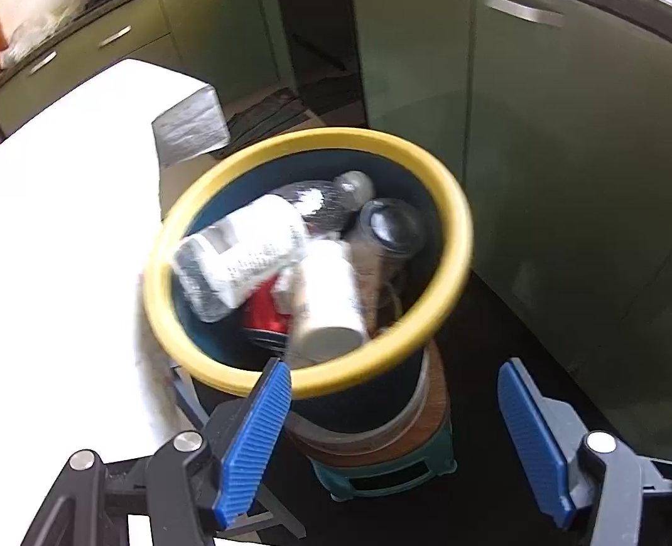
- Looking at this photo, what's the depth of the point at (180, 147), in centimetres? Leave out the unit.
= 54.6
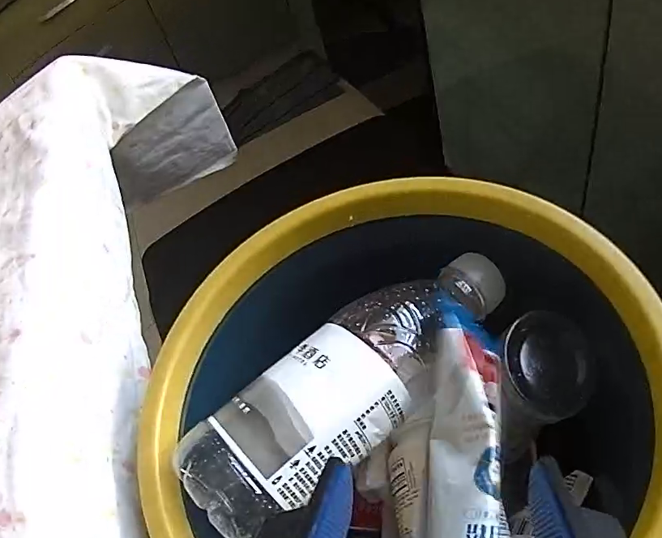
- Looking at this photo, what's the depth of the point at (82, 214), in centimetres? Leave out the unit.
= 26.6
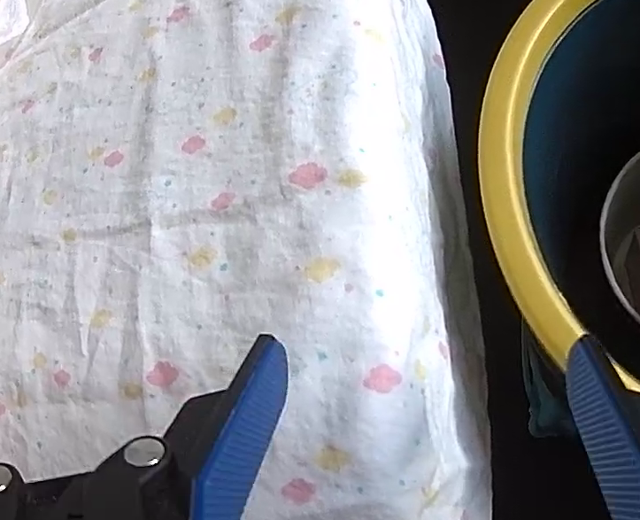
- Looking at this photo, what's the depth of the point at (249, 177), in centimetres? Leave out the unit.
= 15.4
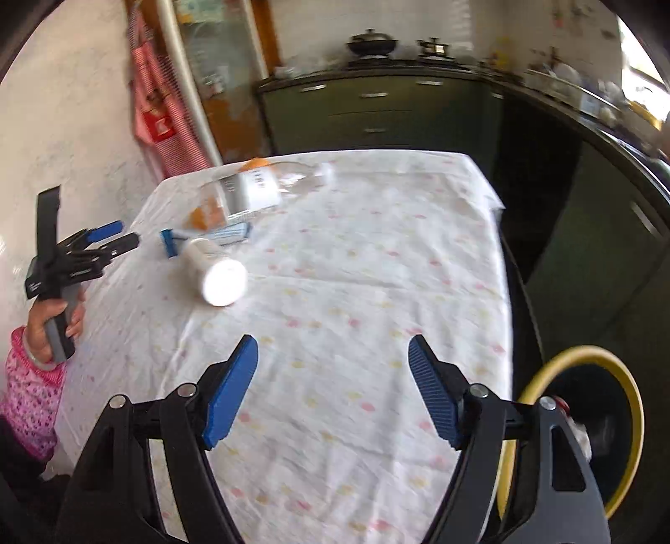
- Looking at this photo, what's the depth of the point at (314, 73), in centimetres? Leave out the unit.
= 112.7
